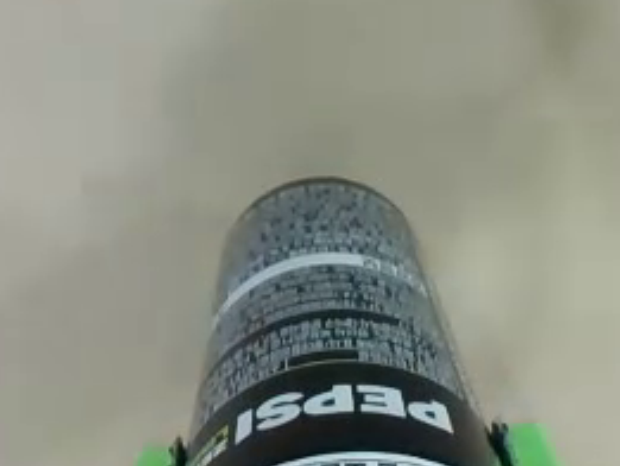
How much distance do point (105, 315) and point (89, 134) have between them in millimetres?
60

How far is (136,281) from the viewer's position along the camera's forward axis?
27.5cm

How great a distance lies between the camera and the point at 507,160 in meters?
0.27

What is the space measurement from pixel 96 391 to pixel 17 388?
0.03 metres

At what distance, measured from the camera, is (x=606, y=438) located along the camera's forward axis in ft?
1.03

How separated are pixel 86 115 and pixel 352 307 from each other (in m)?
0.14

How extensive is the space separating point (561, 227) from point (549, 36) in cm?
6.4

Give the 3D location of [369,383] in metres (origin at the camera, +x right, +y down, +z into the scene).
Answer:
(0.009, 0.022, 0.125)

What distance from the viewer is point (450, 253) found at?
282 millimetres

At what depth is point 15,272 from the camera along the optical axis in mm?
269

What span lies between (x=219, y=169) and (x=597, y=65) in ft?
0.41

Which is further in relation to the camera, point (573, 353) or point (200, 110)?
point (573, 353)

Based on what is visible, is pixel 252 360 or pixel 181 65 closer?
pixel 252 360

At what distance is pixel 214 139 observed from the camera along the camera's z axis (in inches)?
10.33

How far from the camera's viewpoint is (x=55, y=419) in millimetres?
287

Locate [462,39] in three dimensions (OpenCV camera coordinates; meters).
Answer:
(0.047, -0.060, 0.260)

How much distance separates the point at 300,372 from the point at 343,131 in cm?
14.5

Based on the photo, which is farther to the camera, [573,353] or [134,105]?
[573,353]

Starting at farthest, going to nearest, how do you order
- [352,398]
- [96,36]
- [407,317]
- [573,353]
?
[573,353] → [96,36] → [407,317] → [352,398]

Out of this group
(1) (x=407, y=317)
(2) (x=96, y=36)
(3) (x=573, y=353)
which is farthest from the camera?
(3) (x=573, y=353)

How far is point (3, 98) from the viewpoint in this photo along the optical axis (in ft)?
0.83

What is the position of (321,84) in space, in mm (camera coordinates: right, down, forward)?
(4, -45, 260)

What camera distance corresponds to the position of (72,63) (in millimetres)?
251
